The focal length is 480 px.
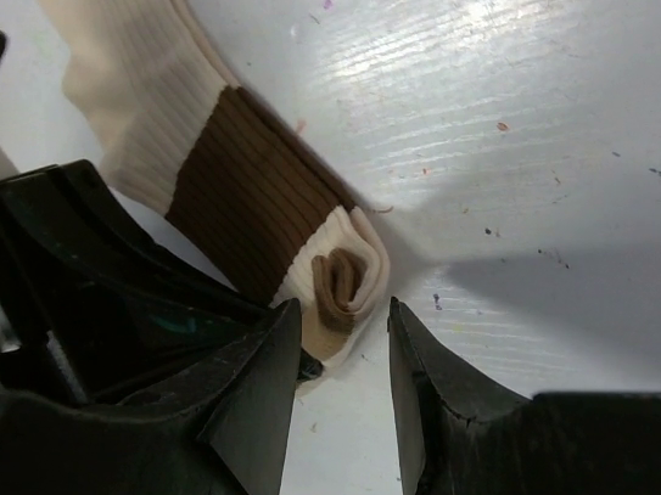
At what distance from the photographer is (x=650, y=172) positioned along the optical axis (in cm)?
11.2

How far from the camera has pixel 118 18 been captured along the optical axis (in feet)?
0.672

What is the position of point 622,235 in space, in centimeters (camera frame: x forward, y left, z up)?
(12.1, -7.7, 0.3)

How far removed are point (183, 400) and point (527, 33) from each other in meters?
0.115

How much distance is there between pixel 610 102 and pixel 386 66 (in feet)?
0.210

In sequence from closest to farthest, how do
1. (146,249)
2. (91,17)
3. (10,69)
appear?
(146,249)
(91,17)
(10,69)

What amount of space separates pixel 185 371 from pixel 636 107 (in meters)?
0.117

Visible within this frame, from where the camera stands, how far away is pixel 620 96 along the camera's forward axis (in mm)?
111

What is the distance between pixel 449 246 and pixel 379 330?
0.162 ft

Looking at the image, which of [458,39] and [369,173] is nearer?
[458,39]

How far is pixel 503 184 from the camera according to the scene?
136 mm

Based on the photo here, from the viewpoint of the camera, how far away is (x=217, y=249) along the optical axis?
0.717ft

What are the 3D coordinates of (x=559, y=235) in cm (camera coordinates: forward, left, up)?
(13.1, -6.4, 0.3)

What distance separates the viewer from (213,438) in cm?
6.8

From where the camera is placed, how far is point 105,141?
243mm

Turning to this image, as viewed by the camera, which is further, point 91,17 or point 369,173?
point 91,17

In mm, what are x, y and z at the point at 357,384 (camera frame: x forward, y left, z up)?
(203, -12, -59)

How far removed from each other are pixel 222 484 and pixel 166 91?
0.170 metres

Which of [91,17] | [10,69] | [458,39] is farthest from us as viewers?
[10,69]

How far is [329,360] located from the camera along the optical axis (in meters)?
0.183

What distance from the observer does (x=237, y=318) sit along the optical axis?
0.182 metres

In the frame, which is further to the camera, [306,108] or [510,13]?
[306,108]

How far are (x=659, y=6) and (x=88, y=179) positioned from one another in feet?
0.613
